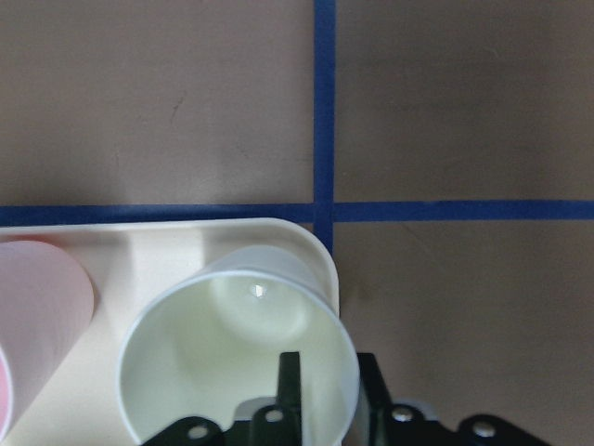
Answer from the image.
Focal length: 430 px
- Given 40 centimetres, is the spot at pixel [340, 39] nearer the camera than that? Yes or no?
- yes
- What's the length of the vector from the spot at pixel [216, 25] to the spot at pixel [340, 39]? Report lengths in centimeters.
- approx 5.7 centimetres
- Tell me the distance from the viewpoint to the spot at pixel [284, 157]. Report lengths in centimeters.
- Its depth is about 20.8 centimetres.
- Estimate how far from the lens the spot at pixel [548, 128] is. Report lengths in centimeters.
- Close to 20.8 centimetres.
